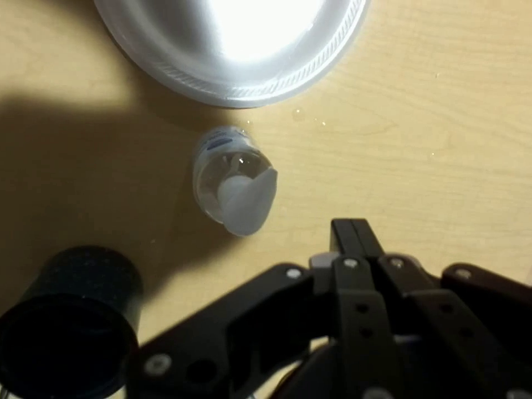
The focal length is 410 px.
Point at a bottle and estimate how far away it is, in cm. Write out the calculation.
Pixel: (235, 173)
Endpoints: (201, 207), (263, 155)
Span in the image = √((263 − 201)² + (207 − 155)²) = 81 px
Physical span ≈ 5.4 cm
Distance = focal length × physical span ÷ span in the image = 410 × 5.4 ÷ 81 = 27.3 cm
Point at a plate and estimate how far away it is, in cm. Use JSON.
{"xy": [235, 53], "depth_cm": 33.7}
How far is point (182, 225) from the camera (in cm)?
38.3
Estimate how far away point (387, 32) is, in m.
0.36
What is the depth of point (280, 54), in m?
0.34
